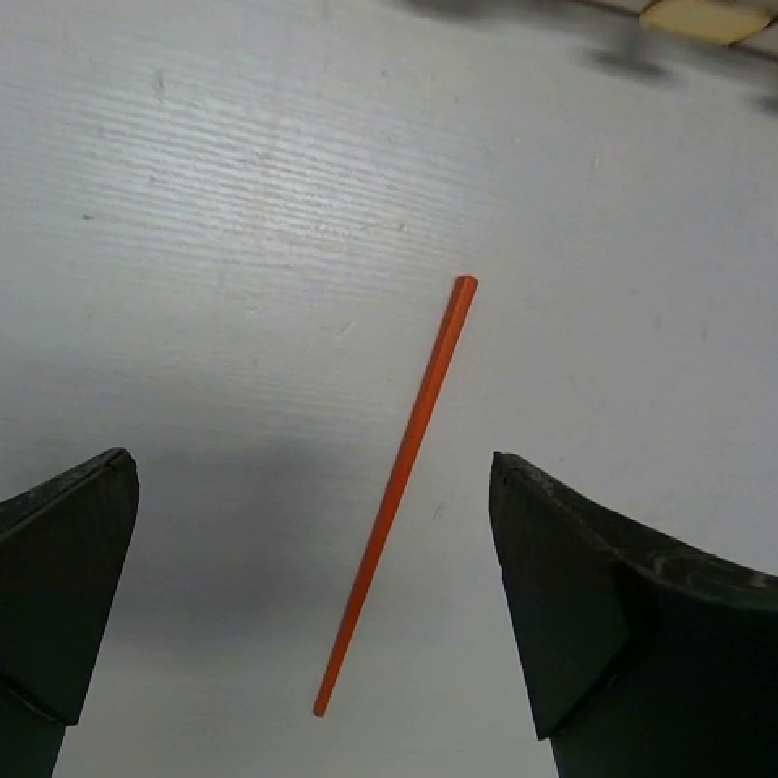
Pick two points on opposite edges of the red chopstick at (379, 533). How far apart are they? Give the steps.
Physical span ≈ 18.8 cm
Edge pixels: (317, 715), (469, 276)
Span in the image = √((469 - 317)² + (715 - 276)²) = 465 px
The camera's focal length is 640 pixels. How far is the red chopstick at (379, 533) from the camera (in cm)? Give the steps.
Distance from the camera = focal length · physical span / span in the image = 640 · 18.8 / 465 = 25.9 cm
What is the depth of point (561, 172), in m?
0.25
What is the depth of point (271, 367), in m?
0.24
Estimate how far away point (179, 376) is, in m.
0.23
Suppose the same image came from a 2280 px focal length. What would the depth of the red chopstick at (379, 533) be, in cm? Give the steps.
Distance from the camera = focal length · physical span / span in the image = 2280 · 18.8 / 465 = 92.2 cm
